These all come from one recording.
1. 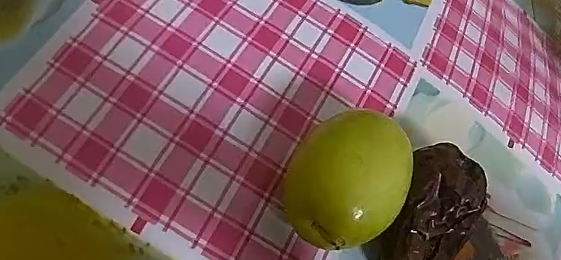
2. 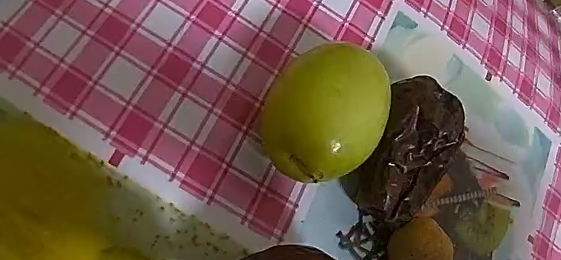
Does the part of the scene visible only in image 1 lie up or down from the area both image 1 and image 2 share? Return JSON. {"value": "up"}
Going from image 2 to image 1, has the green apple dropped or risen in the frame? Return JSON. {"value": "dropped"}
